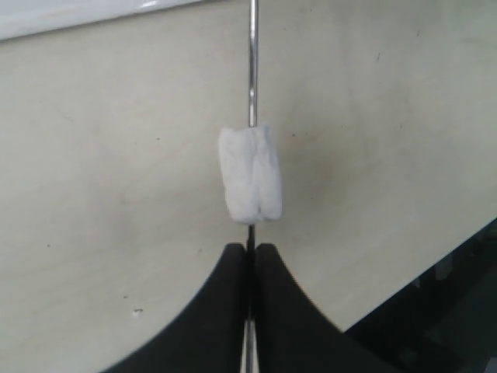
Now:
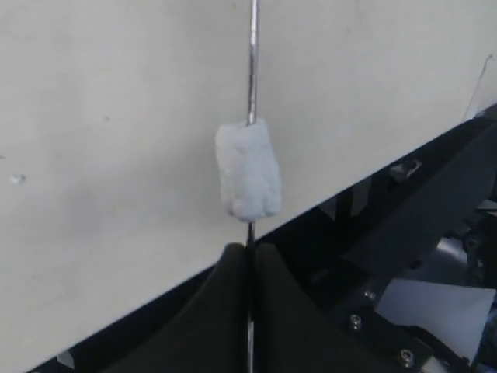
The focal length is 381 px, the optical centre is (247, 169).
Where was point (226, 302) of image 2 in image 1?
on the gripper
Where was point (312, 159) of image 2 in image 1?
[385, 250]
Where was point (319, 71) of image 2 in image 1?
[381, 170]
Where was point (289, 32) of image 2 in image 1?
[348, 144]
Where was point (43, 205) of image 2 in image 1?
[155, 331]
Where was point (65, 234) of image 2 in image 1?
hidden
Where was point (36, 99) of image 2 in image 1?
[149, 248]
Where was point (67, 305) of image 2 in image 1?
out of view
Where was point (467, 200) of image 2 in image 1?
out of view
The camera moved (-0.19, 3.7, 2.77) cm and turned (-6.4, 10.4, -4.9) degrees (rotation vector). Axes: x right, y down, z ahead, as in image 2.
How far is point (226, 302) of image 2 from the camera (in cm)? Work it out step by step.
Match in image 1: it moves with the camera, so can't triangulate
Estimated depth ≈ 8.2 cm
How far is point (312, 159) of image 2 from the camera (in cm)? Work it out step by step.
Match in image 1: (385, 250)
Lens distortion: small
Without the rotation = (385, 250) rotated by (6.4, -10.4, 4.9) degrees = (304, 212)
Shift in y = 212 − 159 = 53 px
Pixels from centre = 212 − 169 = 43 px
Depth = (focal length × move down − pixels from centre × move ahead) / shift = (381 × 3.7 − 43 × 2.77) / 53 = (1409.7 − 119.11) / 53 = 1290.59 / 53 = 24.4 cm
